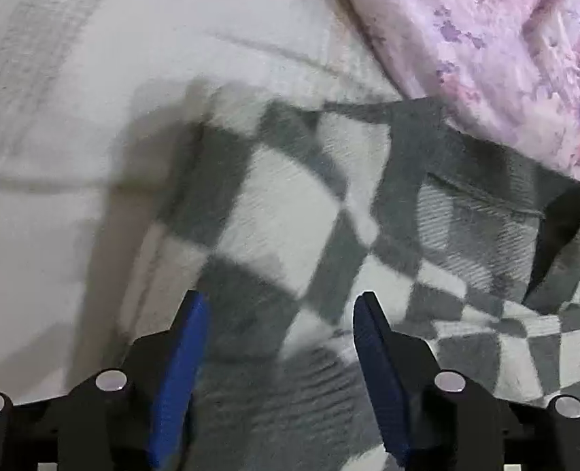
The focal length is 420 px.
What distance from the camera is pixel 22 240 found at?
167 mm

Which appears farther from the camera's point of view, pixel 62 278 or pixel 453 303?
pixel 453 303

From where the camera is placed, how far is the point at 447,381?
0.260 ft

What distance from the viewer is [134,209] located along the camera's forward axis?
7.60 inches

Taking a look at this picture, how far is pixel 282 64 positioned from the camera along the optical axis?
245mm

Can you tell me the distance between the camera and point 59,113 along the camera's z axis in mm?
186

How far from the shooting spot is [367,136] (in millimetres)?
233

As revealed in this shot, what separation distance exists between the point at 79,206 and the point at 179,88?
0.284 ft

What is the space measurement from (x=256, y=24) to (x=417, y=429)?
251 millimetres

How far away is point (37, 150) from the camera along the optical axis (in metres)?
0.178

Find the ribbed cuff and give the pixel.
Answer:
(266, 446)

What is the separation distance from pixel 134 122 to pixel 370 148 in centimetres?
13.4

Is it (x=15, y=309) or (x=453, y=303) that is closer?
(x=15, y=309)

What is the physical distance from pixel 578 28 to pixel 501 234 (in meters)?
0.230

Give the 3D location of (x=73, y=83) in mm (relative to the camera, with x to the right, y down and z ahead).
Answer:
(-118, -81, 191)

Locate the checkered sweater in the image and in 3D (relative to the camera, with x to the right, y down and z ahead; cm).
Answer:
[294,194], at (0.2, -1.7, 16.6)

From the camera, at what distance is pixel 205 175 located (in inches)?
6.09

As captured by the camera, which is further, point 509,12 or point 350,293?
point 509,12

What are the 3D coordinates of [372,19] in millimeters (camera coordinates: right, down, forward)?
(64, -162, 276)
